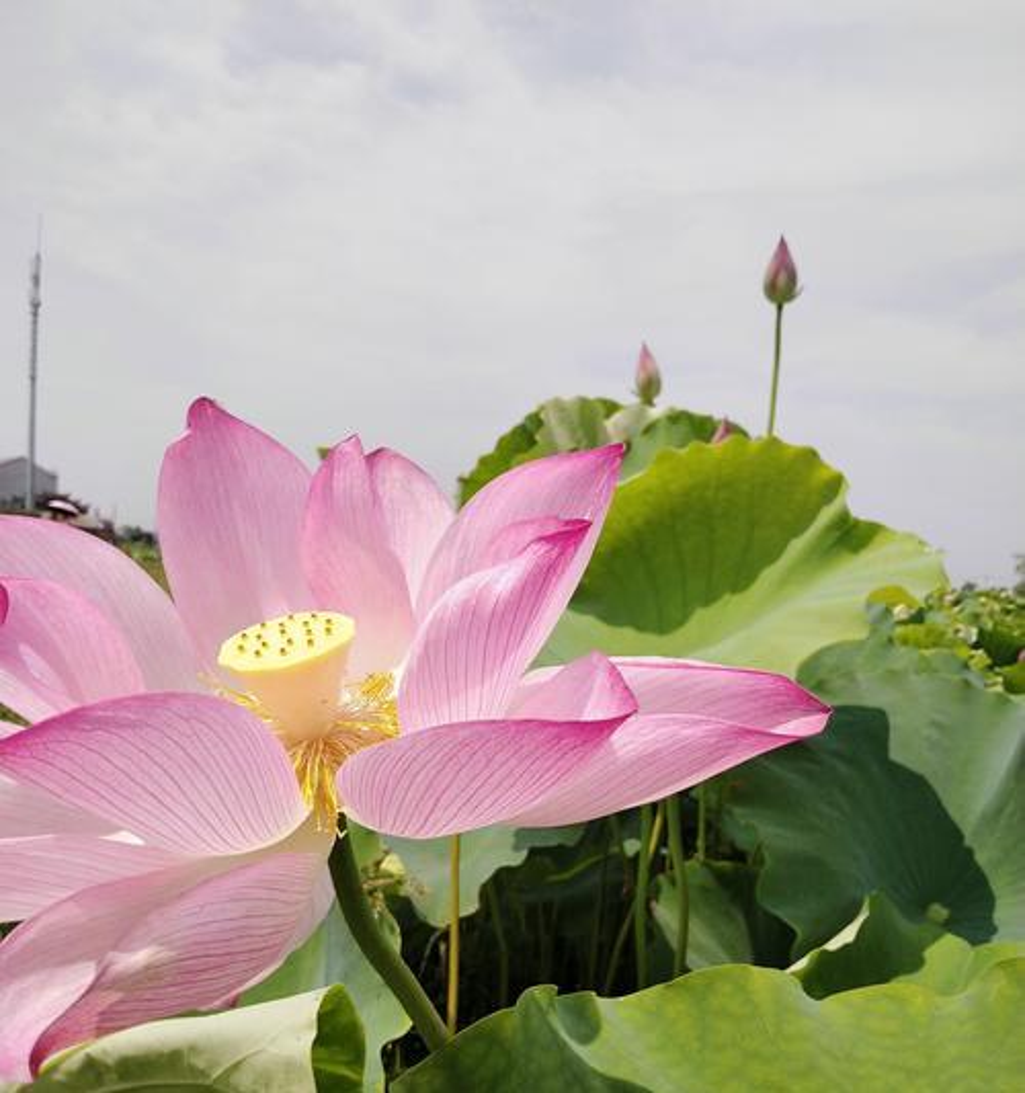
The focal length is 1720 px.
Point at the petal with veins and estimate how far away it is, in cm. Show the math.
Position in the image: (486, 759)
Opposite edges: (347, 811), (632, 698)
Apparent size = √((632 − 347)² + (811 − 698)²) = 307 px
Actual size ≈ 7.6 cm
Distance from the camera = focal length × actual size / apparent size = 1720 × 7.6 / 307 = 42.6 cm
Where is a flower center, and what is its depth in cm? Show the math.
Position in the image: (310, 696)
Opposite edges: (271, 620), (337, 817)
Apparent size = √((337 − 271)² + (817 − 620)²) = 208 px
Actual size ≈ 6.2 cm
Distance from the camera = focal length × actual size / apparent size = 1720 × 6.2 / 208 = 51.3 cm
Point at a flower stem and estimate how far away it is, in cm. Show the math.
Position in the image: (380, 942)
Opposite edges: (339, 819), (437, 1048)
Apparent size = √((437 − 339)² + (1048 − 819)²) = 249 px
Actual size ≈ 6.7 cm
Distance from the camera = focal length × actual size / apparent size = 1720 × 6.7 / 249 = 46.3 cm
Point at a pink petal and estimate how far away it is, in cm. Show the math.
Position in the image: (665, 761)
Opposite edges: (517, 819), (825, 708)
Apparent size = √((825 − 517)² + (819 − 708)²) = 327 px
Actual size ≈ 8.4 cm
Distance from the camera = focal length × actual size / apparent size = 1720 × 8.4 / 327 = 44.2 cm
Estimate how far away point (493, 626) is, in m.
0.45
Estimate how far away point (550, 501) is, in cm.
50.5
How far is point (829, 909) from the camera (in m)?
0.73
